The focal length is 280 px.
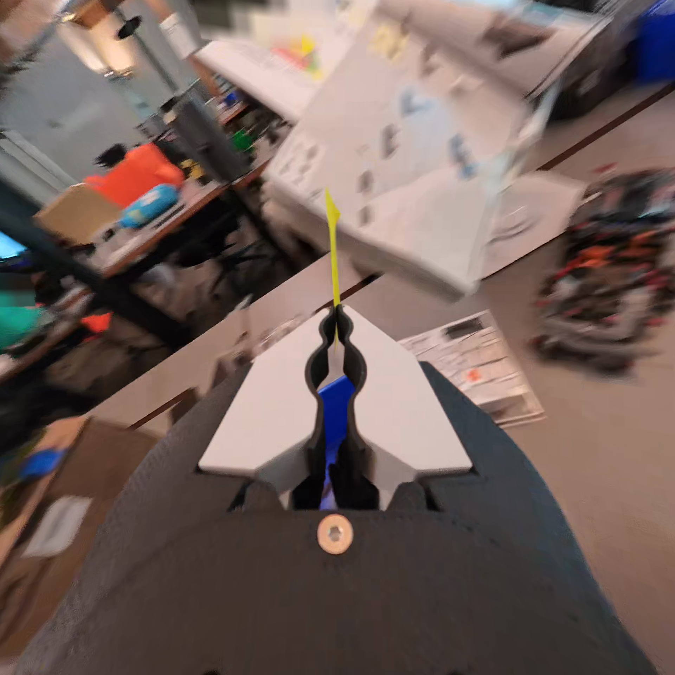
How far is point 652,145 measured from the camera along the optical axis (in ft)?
1.414

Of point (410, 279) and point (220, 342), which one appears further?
point (220, 342)

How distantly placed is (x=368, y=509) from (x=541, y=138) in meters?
0.728

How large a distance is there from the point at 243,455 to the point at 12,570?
55.0 cm

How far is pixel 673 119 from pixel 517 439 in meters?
0.574

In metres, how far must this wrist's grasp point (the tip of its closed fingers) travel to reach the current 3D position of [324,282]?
0.479

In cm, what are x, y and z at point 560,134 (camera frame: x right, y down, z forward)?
(42.5, -38.6, 53.9)

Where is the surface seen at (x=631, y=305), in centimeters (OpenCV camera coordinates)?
(29.1, -3.2, 28.1)

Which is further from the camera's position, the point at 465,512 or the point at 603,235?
the point at 603,235

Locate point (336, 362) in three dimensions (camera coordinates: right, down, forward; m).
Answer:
(-0.002, 0.041, 0.471)

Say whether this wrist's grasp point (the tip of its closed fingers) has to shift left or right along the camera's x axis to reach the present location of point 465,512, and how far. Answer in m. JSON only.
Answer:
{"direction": "right", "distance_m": 0.025}

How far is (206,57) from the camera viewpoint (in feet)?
0.812

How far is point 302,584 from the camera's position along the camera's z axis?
0.043 metres

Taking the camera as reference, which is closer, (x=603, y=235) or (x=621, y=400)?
(x=621, y=400)

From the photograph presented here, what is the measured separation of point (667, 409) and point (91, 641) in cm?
40.6

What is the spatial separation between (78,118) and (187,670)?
756.1 cm

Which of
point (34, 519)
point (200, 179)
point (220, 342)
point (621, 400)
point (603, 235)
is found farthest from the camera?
point (200, 179)

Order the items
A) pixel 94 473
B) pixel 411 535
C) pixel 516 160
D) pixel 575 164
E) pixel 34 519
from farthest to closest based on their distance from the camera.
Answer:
1. pixel 575 164
2. pixel 94 473
3. pixel 34 519
4. pixel 516 160
5. pixel 411 535

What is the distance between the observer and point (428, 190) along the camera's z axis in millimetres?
254

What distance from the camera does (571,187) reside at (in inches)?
17.81

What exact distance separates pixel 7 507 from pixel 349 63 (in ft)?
2.274

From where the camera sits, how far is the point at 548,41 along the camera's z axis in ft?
0.864

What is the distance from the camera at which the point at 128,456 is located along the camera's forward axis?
1.609 feet

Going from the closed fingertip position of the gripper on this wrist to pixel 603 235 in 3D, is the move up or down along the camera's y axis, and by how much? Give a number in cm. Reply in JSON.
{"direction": "up", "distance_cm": 10.5}

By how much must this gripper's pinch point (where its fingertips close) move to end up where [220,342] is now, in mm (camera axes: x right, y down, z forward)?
(-272, 27, 509)

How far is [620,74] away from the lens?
1.688 ft

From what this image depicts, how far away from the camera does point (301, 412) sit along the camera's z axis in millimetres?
77
